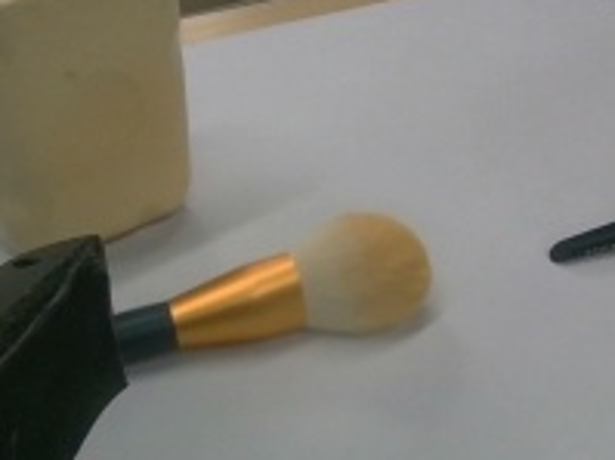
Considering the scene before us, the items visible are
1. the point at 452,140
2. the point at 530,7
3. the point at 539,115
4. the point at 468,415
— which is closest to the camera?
the point at 468,415

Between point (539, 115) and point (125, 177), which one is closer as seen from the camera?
point (125, 177)

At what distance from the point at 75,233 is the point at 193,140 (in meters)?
0.108

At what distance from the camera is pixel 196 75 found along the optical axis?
16.82 inches

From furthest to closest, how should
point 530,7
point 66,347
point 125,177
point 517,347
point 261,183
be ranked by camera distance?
point 530,7
point 261,183
point 125,177
point 517,347
point 66,347

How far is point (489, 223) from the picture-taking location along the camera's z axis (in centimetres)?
31.1

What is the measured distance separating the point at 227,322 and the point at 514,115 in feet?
0.818

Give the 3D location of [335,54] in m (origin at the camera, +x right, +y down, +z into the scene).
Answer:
(0.020, -0.124, 0.468)

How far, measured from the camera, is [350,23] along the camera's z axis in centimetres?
51.9

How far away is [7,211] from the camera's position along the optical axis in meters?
0.260

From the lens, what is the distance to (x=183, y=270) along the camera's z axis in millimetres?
278

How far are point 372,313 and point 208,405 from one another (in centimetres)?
6.4

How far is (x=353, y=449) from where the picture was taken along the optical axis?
21.1 centimetres

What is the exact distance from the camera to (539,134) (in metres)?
0.385

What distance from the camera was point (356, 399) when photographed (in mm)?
227

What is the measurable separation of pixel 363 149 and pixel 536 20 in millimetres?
277

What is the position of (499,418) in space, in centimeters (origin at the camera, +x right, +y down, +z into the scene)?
(6.5, 6.3, 22.1)

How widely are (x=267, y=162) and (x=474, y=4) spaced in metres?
0.322

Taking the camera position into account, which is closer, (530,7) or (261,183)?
(261,183)

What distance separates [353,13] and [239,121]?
0.206 m

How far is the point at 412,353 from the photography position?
0.802 ft

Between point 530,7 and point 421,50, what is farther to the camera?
point 530,7

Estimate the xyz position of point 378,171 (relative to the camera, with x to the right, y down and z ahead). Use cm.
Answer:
(3.7, -3.1, 34.5)
